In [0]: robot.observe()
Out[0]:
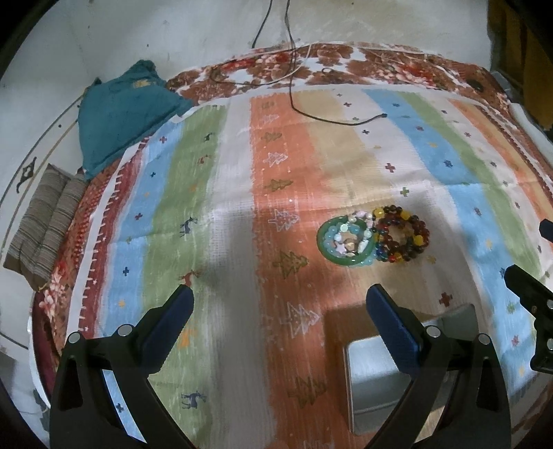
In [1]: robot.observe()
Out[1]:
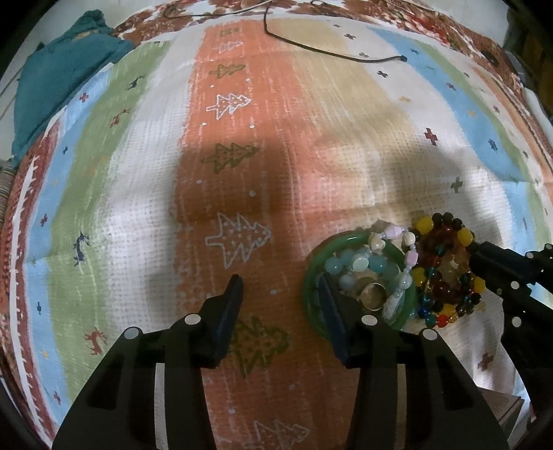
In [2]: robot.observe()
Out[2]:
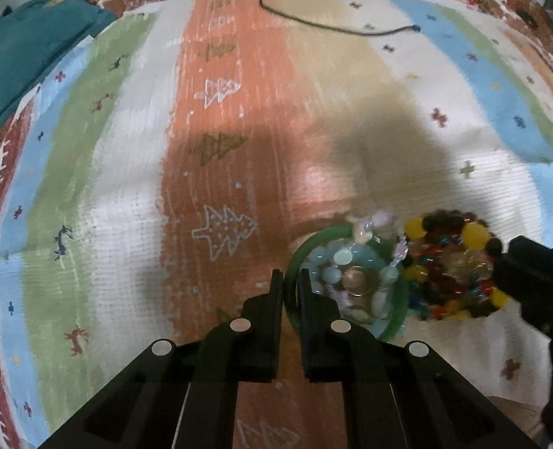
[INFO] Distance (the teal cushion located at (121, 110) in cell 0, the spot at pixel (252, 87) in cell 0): 17 inches
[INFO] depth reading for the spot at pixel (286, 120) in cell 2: 7 inches
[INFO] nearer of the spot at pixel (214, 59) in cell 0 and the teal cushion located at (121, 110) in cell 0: the teal cushion located at (121, 110) in cell 0
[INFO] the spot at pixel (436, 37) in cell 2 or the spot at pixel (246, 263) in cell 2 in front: the spot at pixel (246, 263) in cell 2
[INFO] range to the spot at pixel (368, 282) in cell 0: 9 inches
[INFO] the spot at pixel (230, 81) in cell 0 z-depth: 23 inches
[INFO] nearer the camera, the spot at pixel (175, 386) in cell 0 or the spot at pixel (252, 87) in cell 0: the spot at pixel (175, 386) in cell 0
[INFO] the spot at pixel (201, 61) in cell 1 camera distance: 8 inches
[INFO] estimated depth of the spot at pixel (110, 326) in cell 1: 4 inches
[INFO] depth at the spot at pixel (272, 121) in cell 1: 6 inches
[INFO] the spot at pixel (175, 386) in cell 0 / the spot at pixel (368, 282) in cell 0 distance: 10 inches
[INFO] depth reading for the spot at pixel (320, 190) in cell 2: 6 inches
